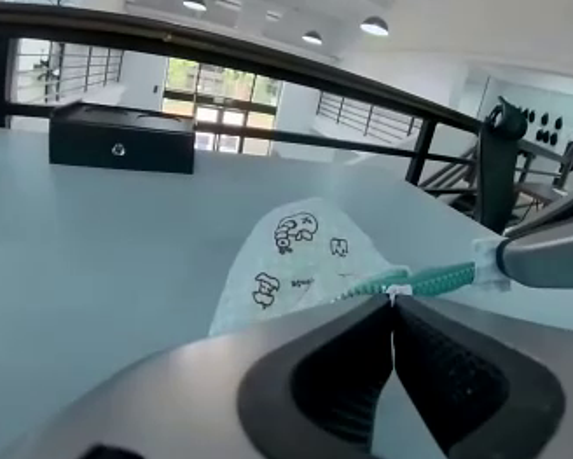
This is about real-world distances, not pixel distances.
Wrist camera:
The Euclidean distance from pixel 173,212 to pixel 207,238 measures 0.07 m.
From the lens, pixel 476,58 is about 2.93 m away.
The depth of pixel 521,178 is 1.52 m.
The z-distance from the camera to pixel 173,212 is 0.37 m.
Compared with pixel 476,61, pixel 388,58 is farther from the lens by 1.68 m.
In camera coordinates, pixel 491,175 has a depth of 0.84 m.
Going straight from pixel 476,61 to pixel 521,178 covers 3.14 m.
